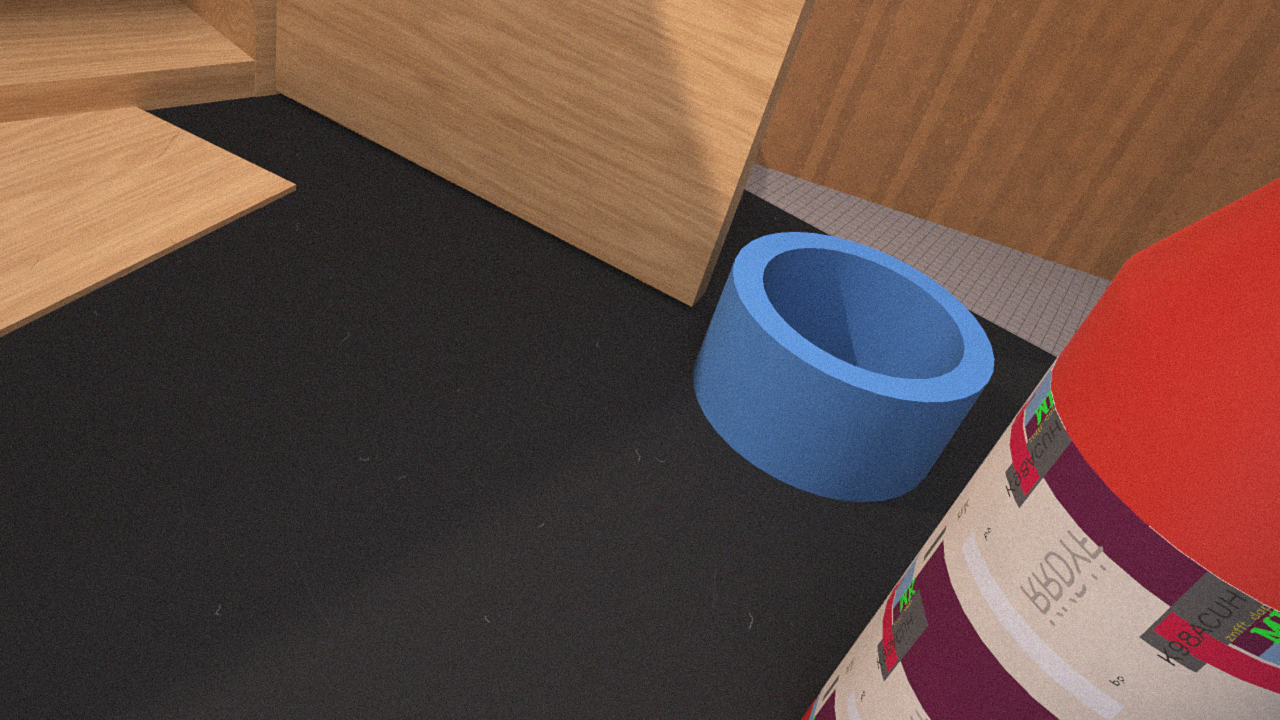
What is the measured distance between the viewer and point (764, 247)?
336mm

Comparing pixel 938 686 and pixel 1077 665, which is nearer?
pixel 1077 665

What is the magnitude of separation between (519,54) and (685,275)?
11.0cm

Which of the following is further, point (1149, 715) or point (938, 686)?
point (938, 686)

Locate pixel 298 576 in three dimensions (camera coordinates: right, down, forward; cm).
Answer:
(-8.9, 5.6, 23.3)

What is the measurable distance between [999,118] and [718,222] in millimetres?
2534

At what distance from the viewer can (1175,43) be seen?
2394mm

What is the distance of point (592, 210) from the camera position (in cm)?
37.5

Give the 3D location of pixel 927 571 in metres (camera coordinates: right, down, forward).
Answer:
(0.058, 0.042, 0.180)

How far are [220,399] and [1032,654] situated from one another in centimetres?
23.2

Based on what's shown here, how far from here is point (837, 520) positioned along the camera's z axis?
303mm

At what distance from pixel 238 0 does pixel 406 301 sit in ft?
0.599

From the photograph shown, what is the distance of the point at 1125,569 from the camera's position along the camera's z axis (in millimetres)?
135

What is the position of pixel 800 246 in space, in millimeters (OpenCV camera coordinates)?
(62, -44, 344)

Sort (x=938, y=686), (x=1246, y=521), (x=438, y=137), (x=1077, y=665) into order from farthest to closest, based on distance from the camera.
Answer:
(x=438, y=137) → (x=938, y=686) → (x=1077, y=665) → (x=1246, y=521)

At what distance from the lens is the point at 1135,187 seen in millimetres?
2633

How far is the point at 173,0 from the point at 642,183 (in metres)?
0.263

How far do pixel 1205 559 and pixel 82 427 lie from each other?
0.877 feet

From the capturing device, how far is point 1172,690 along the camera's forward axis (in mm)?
137

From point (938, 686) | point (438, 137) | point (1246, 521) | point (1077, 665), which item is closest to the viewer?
point (1246, 521)

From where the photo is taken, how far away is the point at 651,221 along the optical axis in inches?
14.34

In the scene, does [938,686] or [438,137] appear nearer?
[938,686]

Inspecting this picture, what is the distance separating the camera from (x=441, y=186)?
402 mm
